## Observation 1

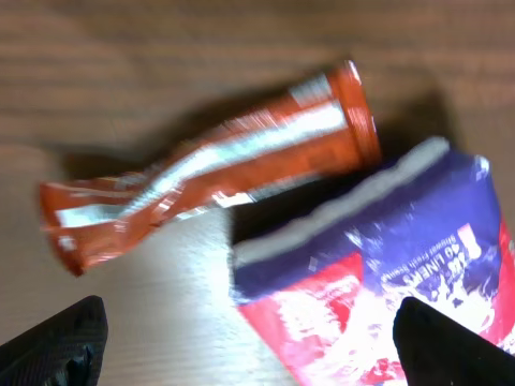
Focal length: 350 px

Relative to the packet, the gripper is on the left.
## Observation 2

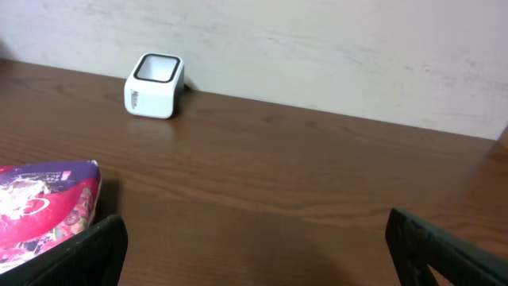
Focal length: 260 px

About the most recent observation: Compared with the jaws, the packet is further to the left in the image.
